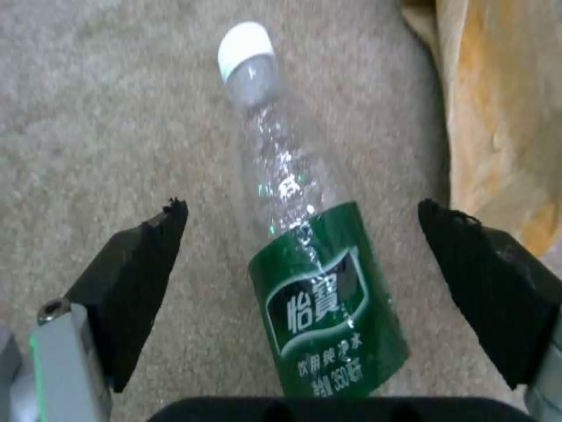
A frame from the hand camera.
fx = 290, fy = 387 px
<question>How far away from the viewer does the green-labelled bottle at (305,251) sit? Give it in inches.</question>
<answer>Maybe 4.5 inches.</answer>
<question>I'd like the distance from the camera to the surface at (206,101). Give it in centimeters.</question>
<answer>Close to 18.1 centimeters.</answer>
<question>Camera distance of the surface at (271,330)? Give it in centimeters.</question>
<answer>About 11.9 centimeters.</answer>
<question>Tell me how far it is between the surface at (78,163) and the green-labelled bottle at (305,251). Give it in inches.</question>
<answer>About 5.6 inches apart.</answer>
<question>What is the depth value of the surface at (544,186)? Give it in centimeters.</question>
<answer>Somewhere near 14.7 centimeters.</answer>
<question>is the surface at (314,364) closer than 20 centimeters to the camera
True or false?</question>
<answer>true</answer>
